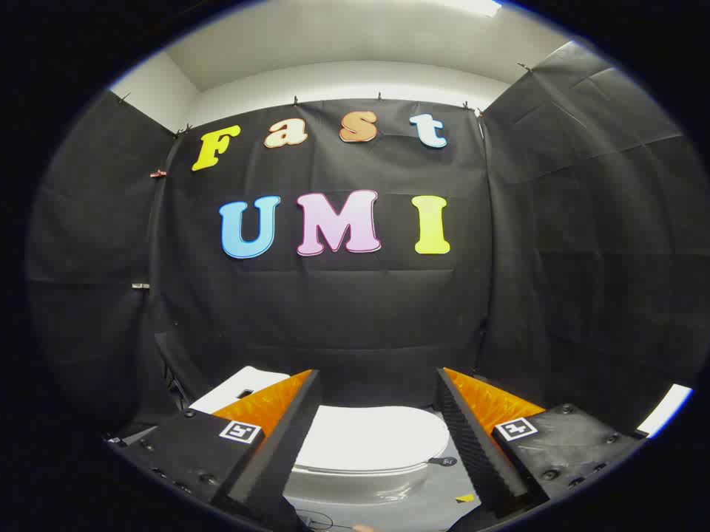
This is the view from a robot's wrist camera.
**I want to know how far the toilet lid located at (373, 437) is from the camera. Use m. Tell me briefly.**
The toilet lid located at (373, 437) is at a depth of 0.491 metres.

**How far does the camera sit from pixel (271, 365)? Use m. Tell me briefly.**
Pixel (271, 365) sits 0.956 metres from the camera.

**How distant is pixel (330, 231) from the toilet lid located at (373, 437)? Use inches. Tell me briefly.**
Straight-line distance, the toilet lid located at (373, 437) to pixel (330, 231): 35.0 inches.

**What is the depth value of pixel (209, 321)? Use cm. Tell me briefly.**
The distance between the lens and pixel (209, 321) is 98.9 centimetres.

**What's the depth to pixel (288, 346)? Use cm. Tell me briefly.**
In this image, the depth of pixel (288, 346) is roughly 96.4 centimetres.

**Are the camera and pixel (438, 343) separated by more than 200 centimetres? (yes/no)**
no

